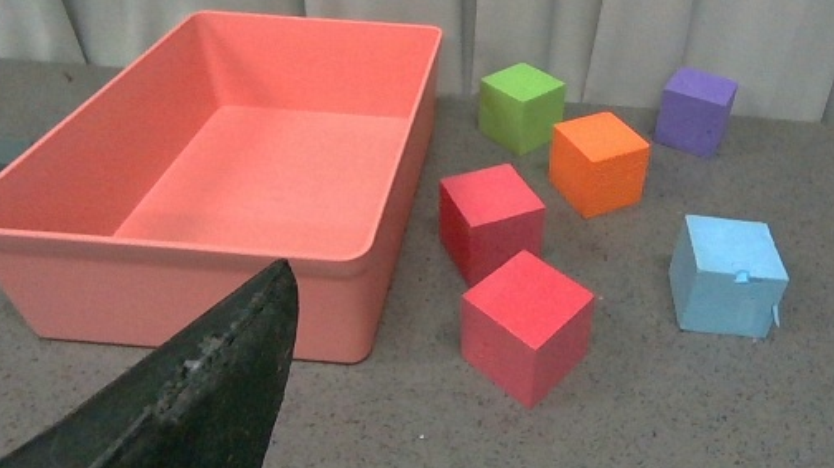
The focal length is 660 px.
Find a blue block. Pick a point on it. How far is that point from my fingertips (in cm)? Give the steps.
Where the fingertips would meet: pixel (573, 285), depth ≈ 10.2 cm
Blue block: pixel (727, 270), depth ≈ 43.0 cm
Forward = object depth - fingertip depth = 43.0 - 10.2 = 32.8 cm
Right of the fingertips ≈ 13.4 cm
Down from the fingertips ≈ 5.0 cm
Straight-line distance = sqrt(forward^2 + right^2 + down^2) = sqrt(32.8^2 + 13.4^2 + 5.0^2) = 35.8 cm
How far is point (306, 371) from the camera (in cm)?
41.4
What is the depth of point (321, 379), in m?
0.41
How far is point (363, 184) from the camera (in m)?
0.58
